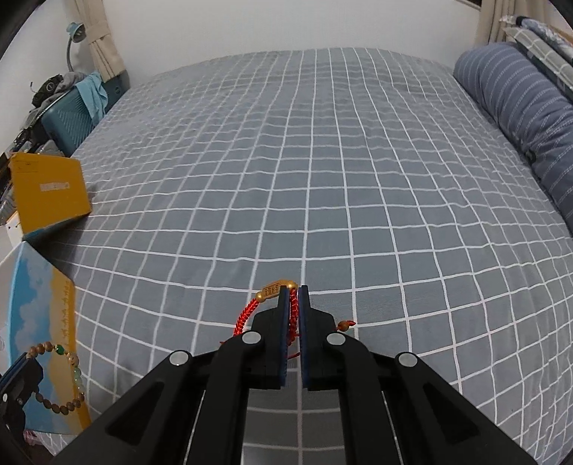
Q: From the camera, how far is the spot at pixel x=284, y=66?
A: 62.8cm.
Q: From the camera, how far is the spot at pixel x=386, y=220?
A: 25.4cm.
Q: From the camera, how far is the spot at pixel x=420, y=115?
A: 43.4cm.
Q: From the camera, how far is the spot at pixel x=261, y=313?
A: 9.7cm.
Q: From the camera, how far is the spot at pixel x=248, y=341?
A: 7.5cm.
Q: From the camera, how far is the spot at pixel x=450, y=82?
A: 52.7cm.
